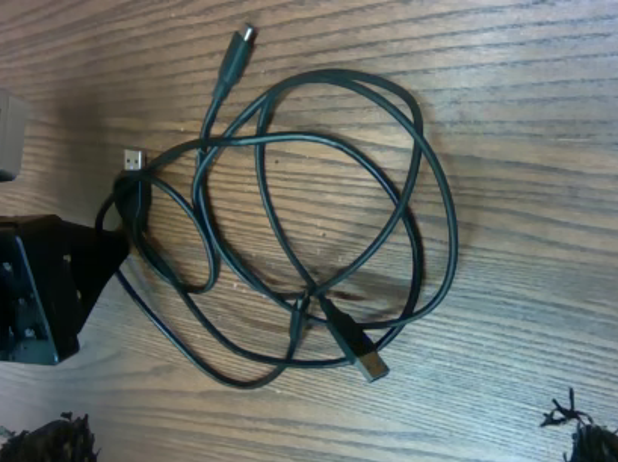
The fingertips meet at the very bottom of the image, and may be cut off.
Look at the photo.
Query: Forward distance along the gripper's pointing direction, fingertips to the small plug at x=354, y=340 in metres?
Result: 0.132 m
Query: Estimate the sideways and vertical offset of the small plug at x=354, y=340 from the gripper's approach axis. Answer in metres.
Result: right by 0.009 m / down by 0.060 m
